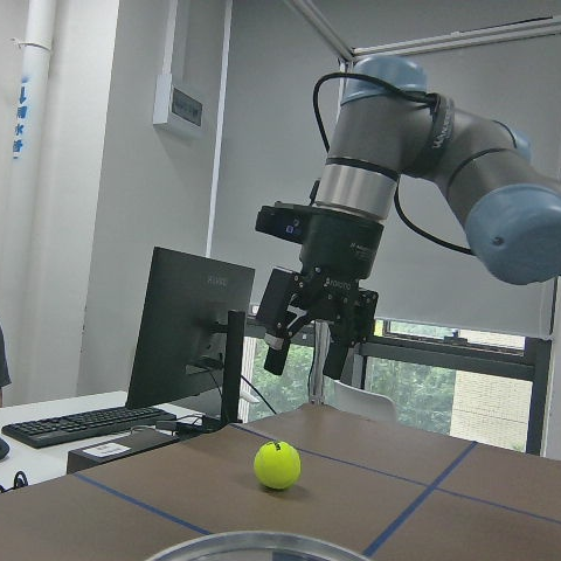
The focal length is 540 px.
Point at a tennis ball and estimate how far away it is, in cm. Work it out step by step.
Location: (276, 461)
Edges: (277, 442), (277, 489)
Span in pixels = 489 − 442 = 47 px
True span ≈ 6.4 cm
Depth = focal length × true span ÷ span in pixels = 540 × 6.4 ÷ 47 = 73.5 cm
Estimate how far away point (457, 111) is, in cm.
52.1
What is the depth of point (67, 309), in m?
2.39
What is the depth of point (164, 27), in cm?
261.3
